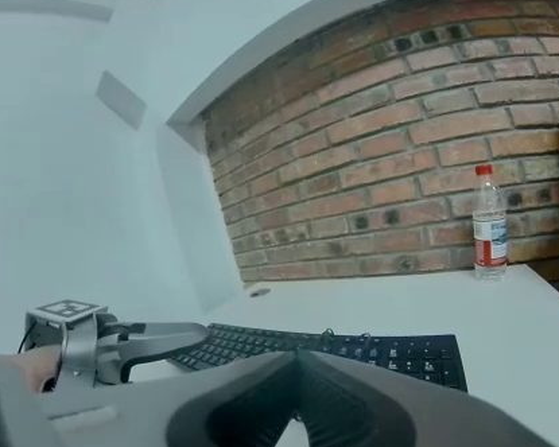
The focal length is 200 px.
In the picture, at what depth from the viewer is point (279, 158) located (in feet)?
2.088

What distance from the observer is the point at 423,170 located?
408 millimetres

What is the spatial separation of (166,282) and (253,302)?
33.4 centimetres

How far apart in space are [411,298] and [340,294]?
17.2cm

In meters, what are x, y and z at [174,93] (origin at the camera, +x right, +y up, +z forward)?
(-0.383, 0.480, 0.665)

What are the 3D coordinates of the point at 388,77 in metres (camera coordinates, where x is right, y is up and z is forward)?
(0.258, 0.377, 0.425)

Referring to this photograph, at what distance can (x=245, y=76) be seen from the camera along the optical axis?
2.225ft

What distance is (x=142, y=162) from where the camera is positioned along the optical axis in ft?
2.261

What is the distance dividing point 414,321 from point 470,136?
1.389 feet

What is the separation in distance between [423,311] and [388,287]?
130mm

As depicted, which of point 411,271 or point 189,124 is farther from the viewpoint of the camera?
point 189,124

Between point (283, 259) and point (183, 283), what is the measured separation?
14.77 inches

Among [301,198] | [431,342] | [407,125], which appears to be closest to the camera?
[431,342]

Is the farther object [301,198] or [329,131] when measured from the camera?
[301,198]

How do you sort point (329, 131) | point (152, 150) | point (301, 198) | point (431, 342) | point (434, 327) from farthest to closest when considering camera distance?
point (152, 150) → point (301, 198) → point (329, 131) → point (434, 327) → point (431, 342)

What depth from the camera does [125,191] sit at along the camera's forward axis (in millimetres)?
635

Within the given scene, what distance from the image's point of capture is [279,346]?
0.279 m

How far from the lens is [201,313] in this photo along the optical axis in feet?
2.257

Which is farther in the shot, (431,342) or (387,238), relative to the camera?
(387,238)

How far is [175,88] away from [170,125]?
152 millimetres

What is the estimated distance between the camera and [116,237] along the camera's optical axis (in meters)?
0.587

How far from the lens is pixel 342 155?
520 millimetres

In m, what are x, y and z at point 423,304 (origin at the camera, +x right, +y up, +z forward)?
(0.264, -0.143, 0.299)
